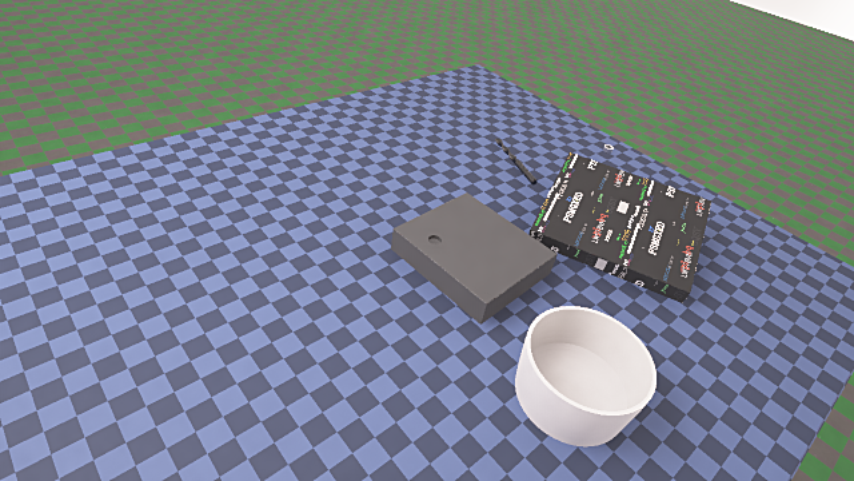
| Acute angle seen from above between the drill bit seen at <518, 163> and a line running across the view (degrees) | 70 |
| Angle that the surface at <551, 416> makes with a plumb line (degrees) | 4 |
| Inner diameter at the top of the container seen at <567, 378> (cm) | 7.0 |
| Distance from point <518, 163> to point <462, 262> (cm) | 18.4 |
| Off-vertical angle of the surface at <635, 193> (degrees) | 77 |
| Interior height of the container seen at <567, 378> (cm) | 3.1 |
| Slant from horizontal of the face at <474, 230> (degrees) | 0 |
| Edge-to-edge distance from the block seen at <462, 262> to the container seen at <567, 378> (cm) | 3.6 |
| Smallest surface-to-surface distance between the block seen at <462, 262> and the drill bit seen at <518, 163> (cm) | 8.7 |
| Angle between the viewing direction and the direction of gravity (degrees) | 49 |
